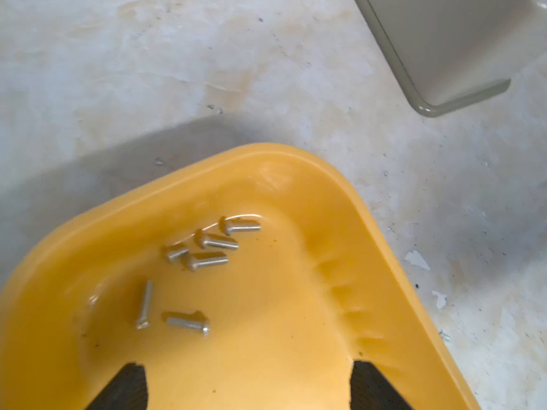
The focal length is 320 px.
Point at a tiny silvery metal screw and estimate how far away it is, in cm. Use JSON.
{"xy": [201, 327], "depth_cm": 18.1}
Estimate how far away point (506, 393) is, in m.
0.216
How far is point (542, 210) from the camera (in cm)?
27.3
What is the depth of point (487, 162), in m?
0.274
